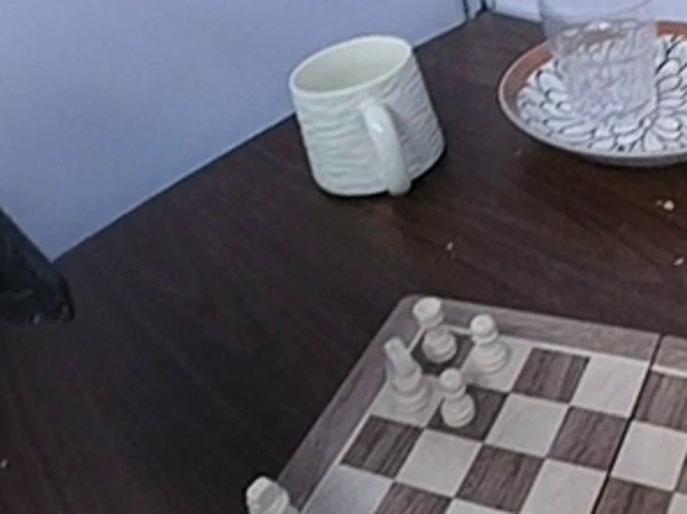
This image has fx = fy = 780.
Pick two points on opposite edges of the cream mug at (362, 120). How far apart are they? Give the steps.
True span: about 9.5 cm
Endpoints: (302, 138), (431, 101)
Span in the image = sqrt((431 - 302)^2 + (138 - 101)^2) = 134 px
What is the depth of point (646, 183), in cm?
48.5
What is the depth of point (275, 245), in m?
0.55
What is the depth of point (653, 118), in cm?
51.9
